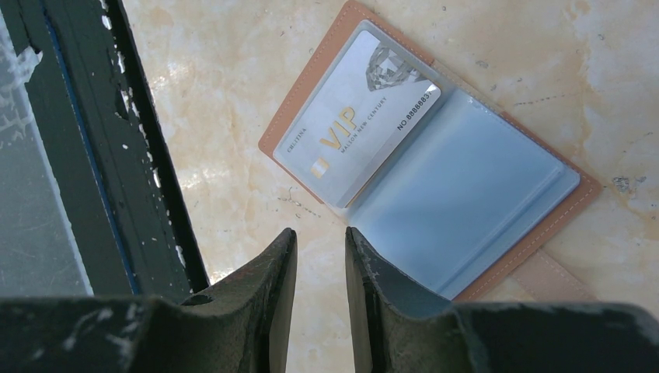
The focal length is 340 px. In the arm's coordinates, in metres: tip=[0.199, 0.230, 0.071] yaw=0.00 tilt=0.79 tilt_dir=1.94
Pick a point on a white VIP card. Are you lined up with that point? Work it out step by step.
White VIP card: pixel (357, 124)
Where the gripper would land if lowered straight down: (353, 211)
Gap right in the image ≈ 0.003 m
Gap up in the image ≈ 0.051 m
Image right, in the arm's axes = (cos(yaw), sin(yaw)) = (cos(0.00), sin(0.00)) = (1.000, 0.000)
Image up, in the arm's axes = (-sin(yaw), cos(yaw)) = (0.000, 1.000)
Move = gap right * image right + gap up * image up = 0.003 * (1.000, 0.000) + 0.051 * (0.000, 1.000) = (0.003, 0.051) m
Goal = tip + move = (0.199, 0.230) + (0.003, 0.051) = (0.202, 0.281) m
Distance to move = sqrt(0.003^2 + 0.051^2) = 0.051 m
Lined up (within 0.02 m)? 0.051 >= 0.02, so no
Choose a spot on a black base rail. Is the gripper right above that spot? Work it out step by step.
Black base rail: pixel (116, 139)
Where the gripper would land if lowered straight down: (353, 211)
Gap right in the image ≈ -0.203 m
Gap up in the image ≈ 0.042 m
Image right, in the arm's axes = (cos(yaw), sin(yaw)) = (cos(0.00), sin(0.00)) = (1.000, 0.000)
Image up, in the arm's axes = (-sin(yaw), cos(yaw)) = (0.000, 1.000)
Move = gap right * image right + gap up * image up = -0.203 * (1.000, 0.000) + 0.042 * (0.000, 1.000) = (-0.203, 0.042) m
Goal = tip + move = (0.199, 0.230) + (-0.203, 0.042) = (-0.004, 0.272) m
Distance to move = sqrt((-0.203)^2 + 0.042^2) = 0.207 m
Lined up (within 0.02 m)? 0.207 >= 0.02, so no
